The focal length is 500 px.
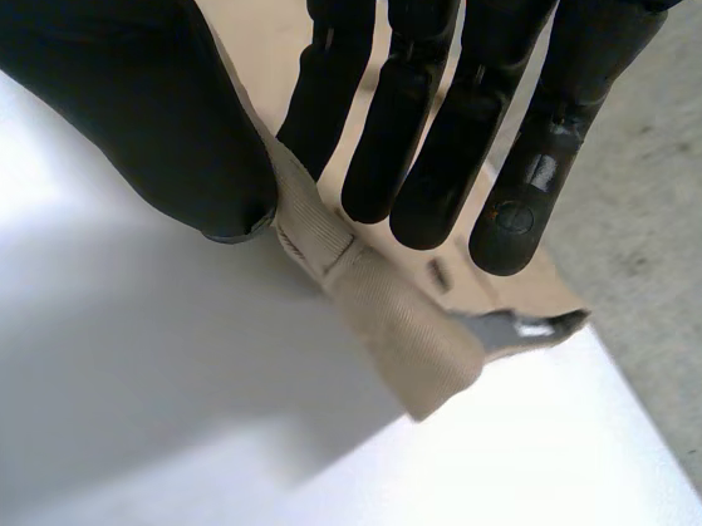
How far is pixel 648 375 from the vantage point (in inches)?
20.14

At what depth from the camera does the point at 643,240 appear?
1.664ft

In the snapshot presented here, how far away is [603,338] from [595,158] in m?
0.19

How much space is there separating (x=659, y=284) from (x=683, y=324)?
1.76 inches

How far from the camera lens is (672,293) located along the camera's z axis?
49.5 centimetres

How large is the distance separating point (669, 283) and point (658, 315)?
0.116 ft

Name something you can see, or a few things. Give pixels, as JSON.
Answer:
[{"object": "waistband", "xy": [373, 304]}]

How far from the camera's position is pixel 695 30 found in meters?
0.47

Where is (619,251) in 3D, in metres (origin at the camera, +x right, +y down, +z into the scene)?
(0.284, -0.012, 0.521)

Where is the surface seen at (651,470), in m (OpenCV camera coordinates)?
(0.272, 0.188, 0.446)

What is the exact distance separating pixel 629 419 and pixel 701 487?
4.46 inches

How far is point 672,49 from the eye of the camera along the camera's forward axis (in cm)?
48.3

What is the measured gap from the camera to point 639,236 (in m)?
0.51

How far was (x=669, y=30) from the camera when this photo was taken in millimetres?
484

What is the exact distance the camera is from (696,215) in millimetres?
480
